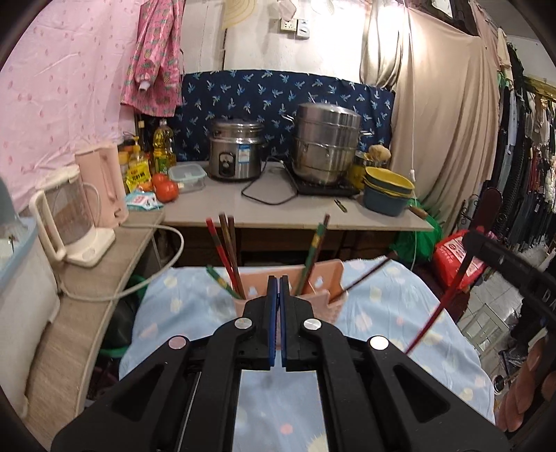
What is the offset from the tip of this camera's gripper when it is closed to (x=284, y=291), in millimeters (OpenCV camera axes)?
(3, -2, -26)

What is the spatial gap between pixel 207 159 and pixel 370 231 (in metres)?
0.943

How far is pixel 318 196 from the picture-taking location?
0.866m

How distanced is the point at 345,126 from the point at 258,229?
51.3cm

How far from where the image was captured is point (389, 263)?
58.6 centimetres

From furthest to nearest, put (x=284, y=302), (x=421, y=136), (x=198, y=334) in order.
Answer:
(x=421, y=136) > (x=198, y=334) > (x=284, y=302)

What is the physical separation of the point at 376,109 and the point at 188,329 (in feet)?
4.148

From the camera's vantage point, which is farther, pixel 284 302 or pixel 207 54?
pixel 207 54

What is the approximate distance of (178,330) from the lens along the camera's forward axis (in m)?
0.343

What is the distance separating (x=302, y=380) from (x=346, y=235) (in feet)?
2.250

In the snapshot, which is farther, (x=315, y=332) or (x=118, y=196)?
(x=118, y=196)

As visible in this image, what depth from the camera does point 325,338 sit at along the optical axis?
0.221 feet

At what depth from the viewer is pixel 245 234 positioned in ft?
2.578

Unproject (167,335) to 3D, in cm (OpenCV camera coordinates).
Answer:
(-21.1, 20.8, 32.9)

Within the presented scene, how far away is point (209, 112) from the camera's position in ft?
3.170

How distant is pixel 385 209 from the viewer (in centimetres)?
78.1

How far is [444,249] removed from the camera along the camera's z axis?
858 millimetres

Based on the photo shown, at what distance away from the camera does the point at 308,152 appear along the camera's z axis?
2.614ft

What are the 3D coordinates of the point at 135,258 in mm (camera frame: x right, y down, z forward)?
(-338, 76, 419)

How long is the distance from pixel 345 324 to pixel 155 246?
2.052ft

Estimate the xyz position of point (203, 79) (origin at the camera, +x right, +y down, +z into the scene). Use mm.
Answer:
(-379, -744, 852)

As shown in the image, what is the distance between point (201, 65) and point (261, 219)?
0.971m

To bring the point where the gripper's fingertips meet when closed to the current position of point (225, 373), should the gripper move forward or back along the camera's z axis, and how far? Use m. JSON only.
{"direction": "back", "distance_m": 0.080}

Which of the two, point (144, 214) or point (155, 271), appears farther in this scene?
point (155, 271)

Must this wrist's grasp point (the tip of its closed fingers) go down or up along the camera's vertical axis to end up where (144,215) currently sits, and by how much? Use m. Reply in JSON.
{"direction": "up", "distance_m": 0.068}

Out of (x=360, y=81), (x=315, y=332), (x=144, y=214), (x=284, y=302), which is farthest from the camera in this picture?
(x=360, y=81)

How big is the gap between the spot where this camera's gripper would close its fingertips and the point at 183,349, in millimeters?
78
